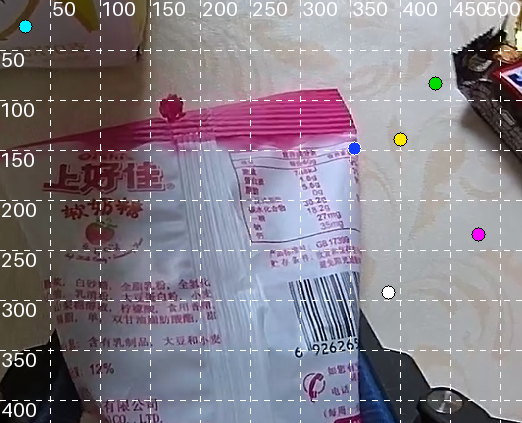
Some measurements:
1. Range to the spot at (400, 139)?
Approx. 0.153 m.
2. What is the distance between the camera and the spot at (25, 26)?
Approx. 0.115 m.
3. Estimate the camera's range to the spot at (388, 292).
Approx. 0.138 m.
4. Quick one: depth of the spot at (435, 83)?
Approx. 0.161 m.
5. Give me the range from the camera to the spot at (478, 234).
Approx. 0.147 m.
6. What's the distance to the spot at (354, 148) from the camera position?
Approx. 0.141 m.
